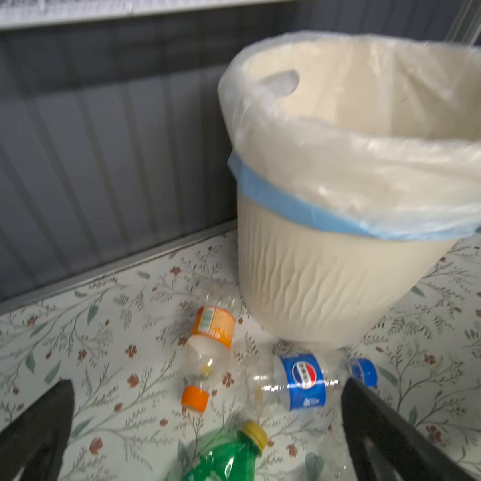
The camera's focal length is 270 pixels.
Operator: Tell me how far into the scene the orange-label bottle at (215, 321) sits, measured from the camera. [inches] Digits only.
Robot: 13.8
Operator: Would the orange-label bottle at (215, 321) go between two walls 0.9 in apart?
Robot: no
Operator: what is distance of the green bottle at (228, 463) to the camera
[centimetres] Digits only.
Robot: 27.7
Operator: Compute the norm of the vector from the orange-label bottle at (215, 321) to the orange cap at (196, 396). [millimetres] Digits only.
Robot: 84
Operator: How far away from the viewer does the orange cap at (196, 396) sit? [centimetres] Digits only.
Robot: 30.9
